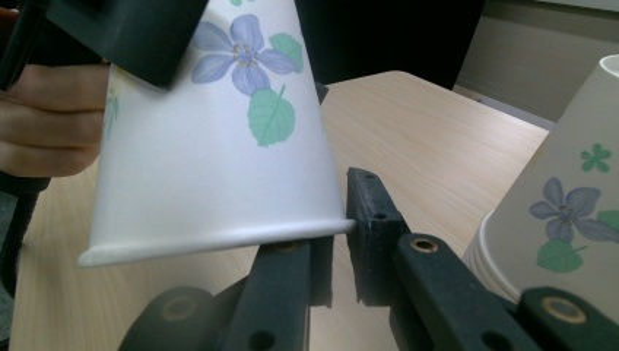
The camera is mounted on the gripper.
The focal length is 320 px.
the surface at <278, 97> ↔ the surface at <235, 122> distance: 12 mm
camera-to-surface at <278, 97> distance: 77 mm
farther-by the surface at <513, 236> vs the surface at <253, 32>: 46 mm
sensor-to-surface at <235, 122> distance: 72 mm
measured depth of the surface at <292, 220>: 73 mm
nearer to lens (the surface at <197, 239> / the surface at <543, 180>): the surface at <197, 239>
